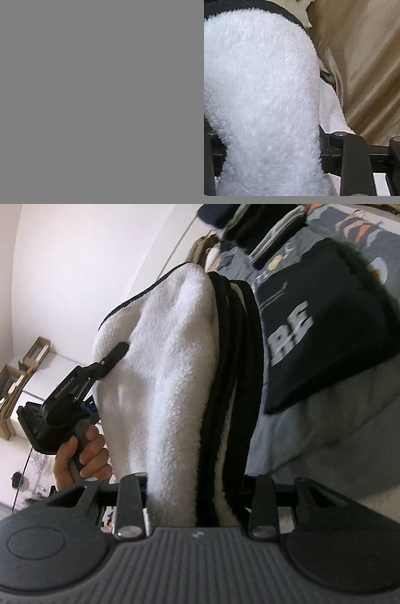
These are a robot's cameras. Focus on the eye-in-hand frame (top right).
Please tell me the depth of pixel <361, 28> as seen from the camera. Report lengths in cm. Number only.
121.9

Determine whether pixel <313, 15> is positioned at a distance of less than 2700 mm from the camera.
Yes

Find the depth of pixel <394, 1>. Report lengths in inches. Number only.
42.9

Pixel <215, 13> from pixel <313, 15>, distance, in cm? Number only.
140.0

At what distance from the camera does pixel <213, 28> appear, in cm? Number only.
9.9

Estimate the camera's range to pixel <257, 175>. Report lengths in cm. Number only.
9.6

